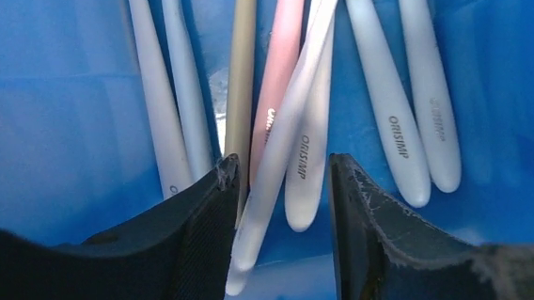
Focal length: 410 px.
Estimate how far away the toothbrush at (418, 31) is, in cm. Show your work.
Physical size: about 1.2 cm
Edge pixels: (403, 35), (433, 29)
Size in pixels = sqrt((433 - 403)^2 + (35 - 29)^2) = 31 px
Distance = focal length * physical size / size in pixels = 410 * 1.2 / 31 = 15.9 cm
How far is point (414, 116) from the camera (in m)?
0.171
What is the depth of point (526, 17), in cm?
10.4
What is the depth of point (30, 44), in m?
0.106
